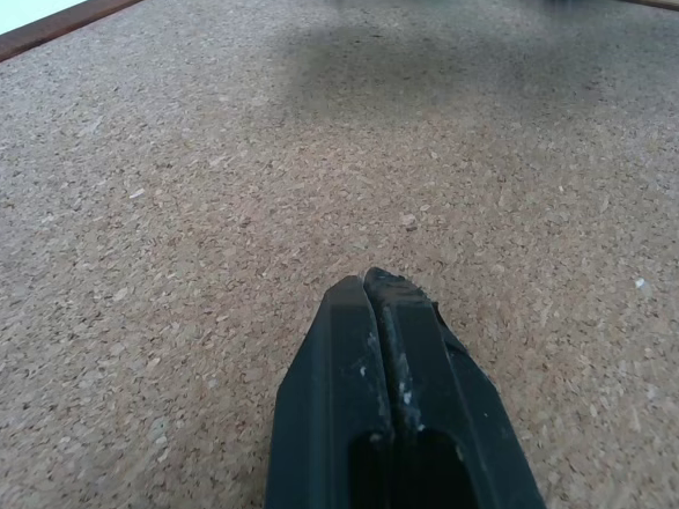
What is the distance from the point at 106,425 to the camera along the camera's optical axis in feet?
0.288

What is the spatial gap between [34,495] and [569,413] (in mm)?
100

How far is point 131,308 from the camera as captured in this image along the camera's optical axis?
4.14 inches

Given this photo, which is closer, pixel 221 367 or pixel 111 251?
pixel 221 367

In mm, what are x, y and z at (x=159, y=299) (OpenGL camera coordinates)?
(-42, -10, -107)

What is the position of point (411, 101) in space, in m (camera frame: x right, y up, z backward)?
(0.025, 0.054, -0.162)

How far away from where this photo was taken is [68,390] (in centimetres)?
9.2

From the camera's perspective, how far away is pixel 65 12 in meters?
0.213

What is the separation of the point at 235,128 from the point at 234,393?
0.303ft

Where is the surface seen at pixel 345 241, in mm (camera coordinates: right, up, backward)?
(2, 3, -119)

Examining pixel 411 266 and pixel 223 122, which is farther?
pixel 223 122

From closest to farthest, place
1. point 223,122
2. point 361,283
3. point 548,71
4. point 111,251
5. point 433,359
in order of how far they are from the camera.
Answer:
point 433,359 → point 361,283 → point 111,251 → point 223,122 → point 548,71

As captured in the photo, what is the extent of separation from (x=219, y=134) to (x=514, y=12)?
154 mm

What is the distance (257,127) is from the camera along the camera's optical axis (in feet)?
0.498

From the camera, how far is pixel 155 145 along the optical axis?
145 mm

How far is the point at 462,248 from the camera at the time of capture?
11.7 centimetres

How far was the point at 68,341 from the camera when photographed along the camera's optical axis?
0.099 metres

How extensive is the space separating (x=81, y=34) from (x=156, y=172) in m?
0.114

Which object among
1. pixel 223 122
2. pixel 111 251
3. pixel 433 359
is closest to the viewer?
pixel 433 359

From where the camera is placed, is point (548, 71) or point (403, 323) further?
point (548, 71)

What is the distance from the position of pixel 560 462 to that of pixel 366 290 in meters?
0.047

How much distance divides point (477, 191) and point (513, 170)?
1.5cm

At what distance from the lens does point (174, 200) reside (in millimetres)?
129
